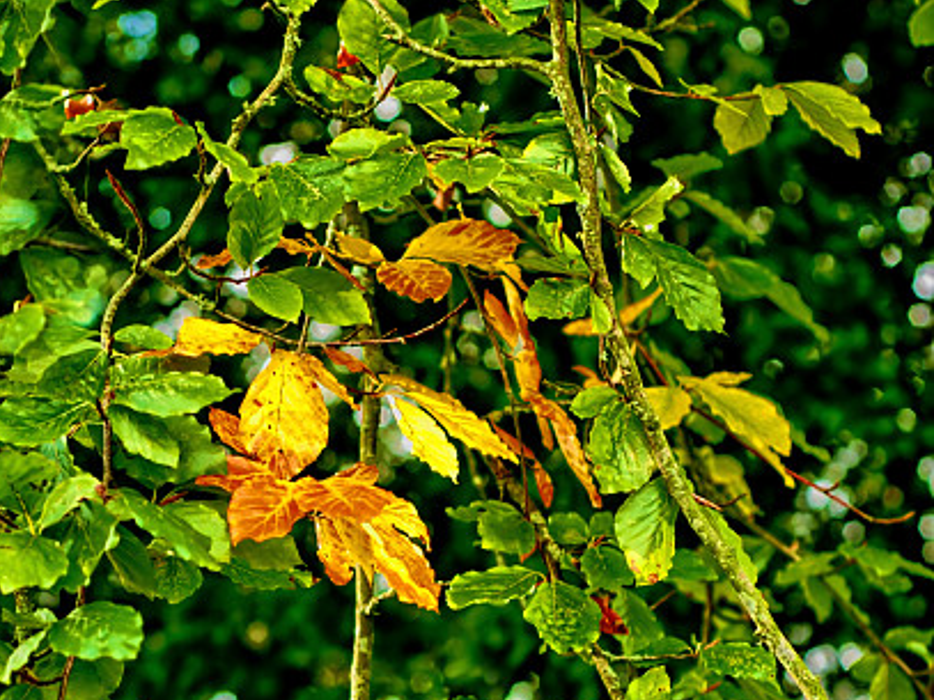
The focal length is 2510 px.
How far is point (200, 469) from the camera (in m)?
1.462
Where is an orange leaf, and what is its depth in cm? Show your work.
Pixel: (285, 414)
Edges: (281, 476), (290, 352)
Span in pixels = √((290 − 281)² + (476 − 352)²) = 124 px
Actual span ≈ 7.6 cm
Depth = focal length × actual span / span in pixels = 2510 × 7.6 / 124 = 153.8 cm
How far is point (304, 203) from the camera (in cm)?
151.6
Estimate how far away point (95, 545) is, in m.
1.348
